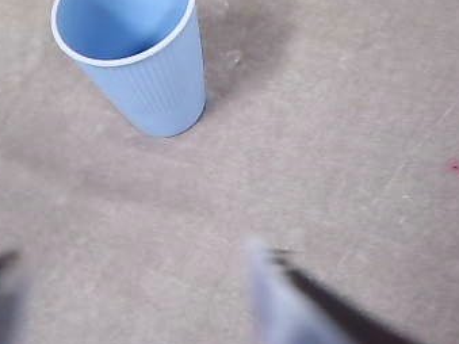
alignment offset from the gripper axis to the cup = Left: 1.1cm, then up: 0.7cm.
